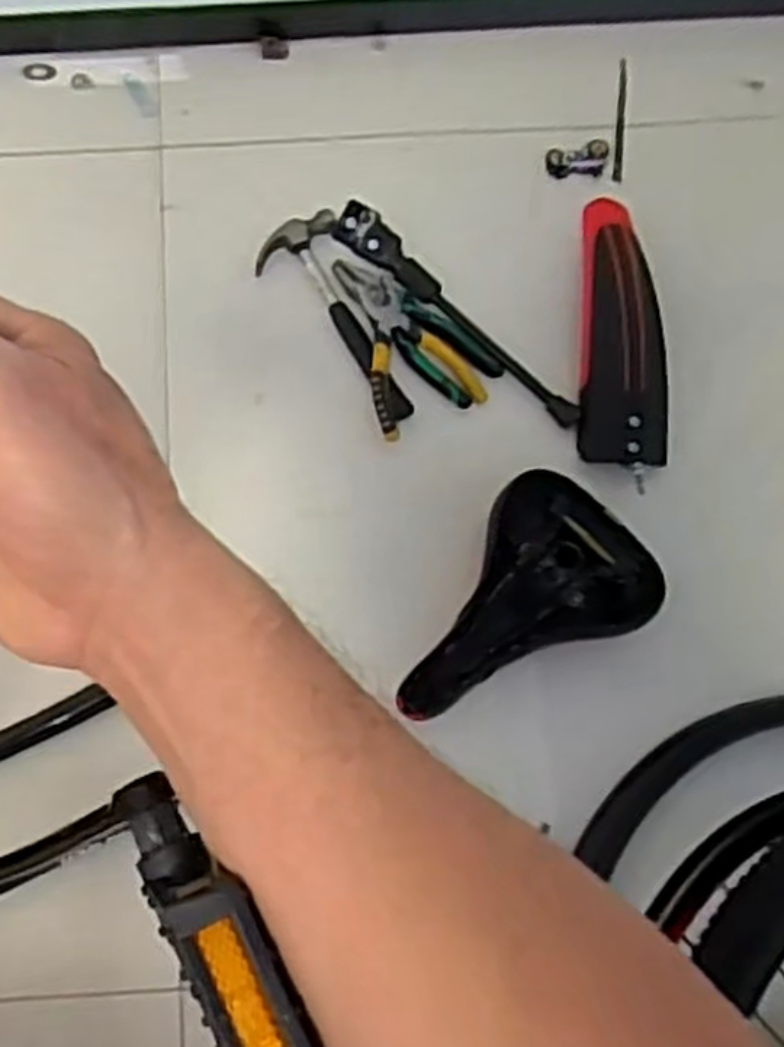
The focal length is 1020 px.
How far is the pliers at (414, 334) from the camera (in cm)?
95.3
